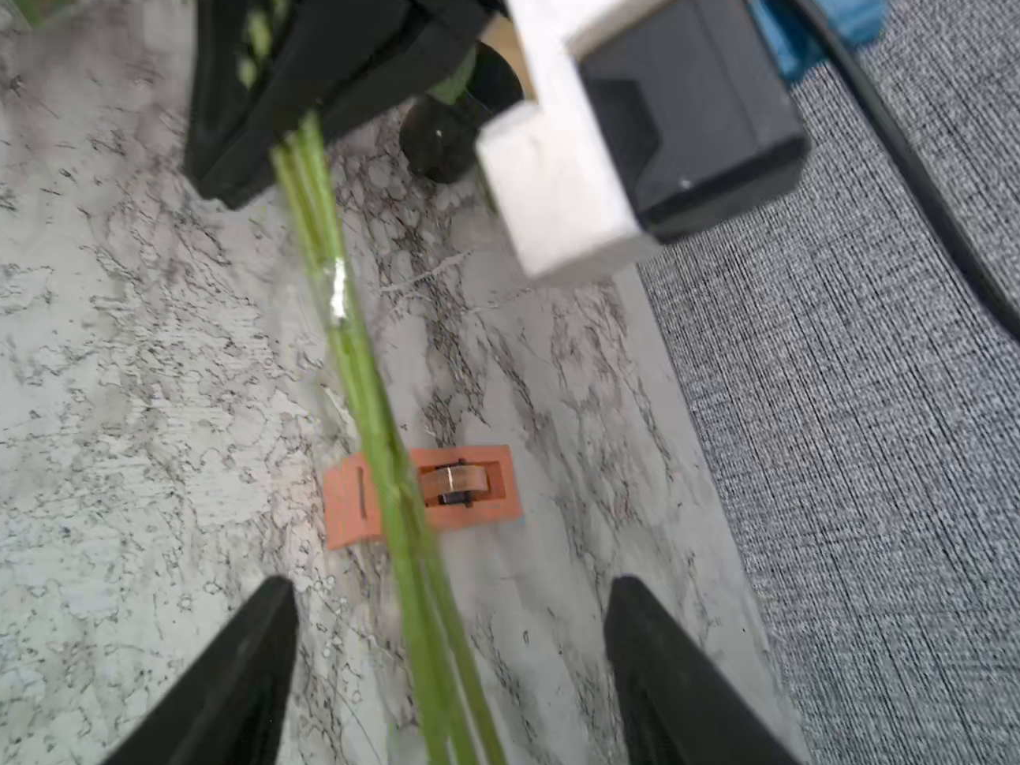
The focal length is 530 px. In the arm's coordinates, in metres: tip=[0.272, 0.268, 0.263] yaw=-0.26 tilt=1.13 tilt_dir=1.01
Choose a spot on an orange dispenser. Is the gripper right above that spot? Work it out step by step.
Orange dispenser: at (467, 478)
Where the gripper would land: (198, 657)
Offset right in the picture ~ 0.121 m
Offset up in the picture ~ 0.092 m
Picture right, in the arm's axes = (cos(yaw), sin(yaw)) = (cos(-0.26), sin(-0.26)) = (0.966, -0.257)
Picture up, in the arm's axes = (-sin(yaw), cos(yaw)) = (0.257, 0.966)
Move = offset right * picture right + offset up * picture up = 0.121 * (0.966, -0.257) + 0.092 * (0.257, 0.966) = (0.141, 0.058) m
Target = tip + move = (0.272, 0.268) + (0.141, 0.058) = (0.413, 0.326) m
Length of the move = sqrt(0.141**2 + 0.058**2) = 0.152 m
Lined up (within 0.02 m)? 0.152 >= 0.02, so no
